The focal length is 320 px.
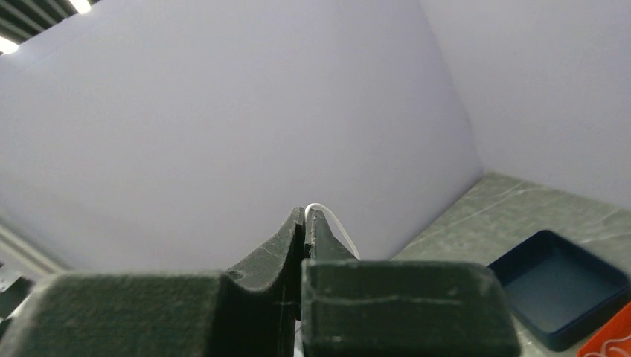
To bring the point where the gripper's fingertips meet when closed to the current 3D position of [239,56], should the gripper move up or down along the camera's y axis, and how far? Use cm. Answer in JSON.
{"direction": "up", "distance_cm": 28.0}

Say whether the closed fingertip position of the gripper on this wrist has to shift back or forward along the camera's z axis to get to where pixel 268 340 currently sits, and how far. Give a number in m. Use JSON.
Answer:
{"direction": "back", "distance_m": 0.092}

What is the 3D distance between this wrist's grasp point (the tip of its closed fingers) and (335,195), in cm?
71.3

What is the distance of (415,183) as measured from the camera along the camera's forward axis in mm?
953

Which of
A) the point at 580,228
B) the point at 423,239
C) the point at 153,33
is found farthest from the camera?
the point at 423,239

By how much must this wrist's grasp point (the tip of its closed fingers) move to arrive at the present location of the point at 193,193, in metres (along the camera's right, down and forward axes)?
(-0.282, 0.017, 0.574)

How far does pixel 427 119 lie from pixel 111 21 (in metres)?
0.777

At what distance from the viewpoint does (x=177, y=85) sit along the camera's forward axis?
2.179 feet

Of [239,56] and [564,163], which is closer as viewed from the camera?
[239,56]

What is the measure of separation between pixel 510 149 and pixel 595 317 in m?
0.474

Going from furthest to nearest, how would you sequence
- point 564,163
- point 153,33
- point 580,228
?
point 564,163
point 580,228
point 153,33

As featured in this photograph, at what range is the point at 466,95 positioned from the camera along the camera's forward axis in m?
0.915

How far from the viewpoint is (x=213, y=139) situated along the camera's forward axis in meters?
0.714

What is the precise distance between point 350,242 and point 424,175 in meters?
0.301

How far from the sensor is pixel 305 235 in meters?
0.112

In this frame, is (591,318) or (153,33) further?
(153,33)

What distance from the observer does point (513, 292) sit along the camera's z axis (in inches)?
27.25

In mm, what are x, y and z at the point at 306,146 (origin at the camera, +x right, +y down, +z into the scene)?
(-35, -76, 799)

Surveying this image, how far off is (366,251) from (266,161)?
40.4 cm

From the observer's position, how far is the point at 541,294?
65.8 centimetres

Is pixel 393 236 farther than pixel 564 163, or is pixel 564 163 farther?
pixel 393 236

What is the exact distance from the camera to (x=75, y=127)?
61.5cm

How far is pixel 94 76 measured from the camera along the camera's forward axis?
60.9 centimetres

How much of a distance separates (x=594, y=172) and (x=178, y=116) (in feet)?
3.030

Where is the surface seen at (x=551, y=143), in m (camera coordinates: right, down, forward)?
(0.554, -0.080, 0.768)

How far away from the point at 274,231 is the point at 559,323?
2.048 feet

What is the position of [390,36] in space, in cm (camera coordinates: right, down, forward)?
(17.5, -35.8, 81.5)
